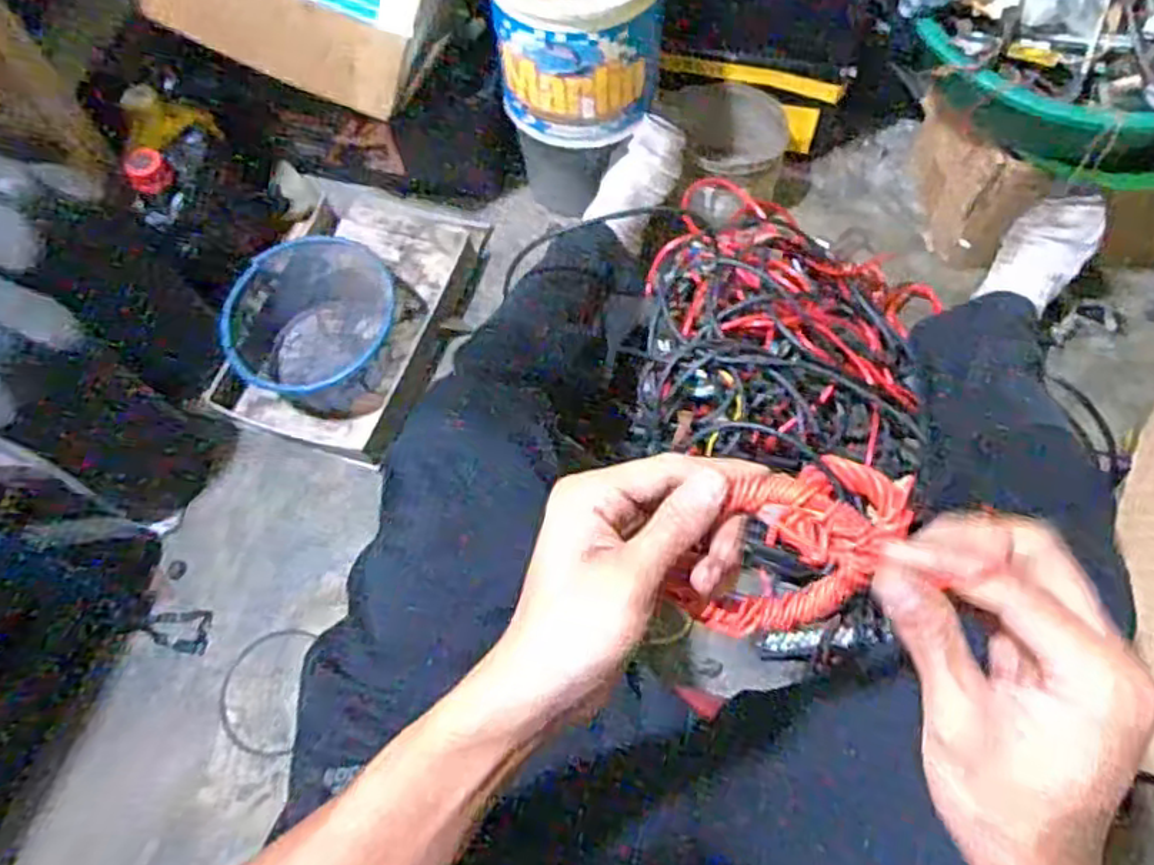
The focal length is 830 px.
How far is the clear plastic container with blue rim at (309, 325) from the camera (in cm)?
96.7
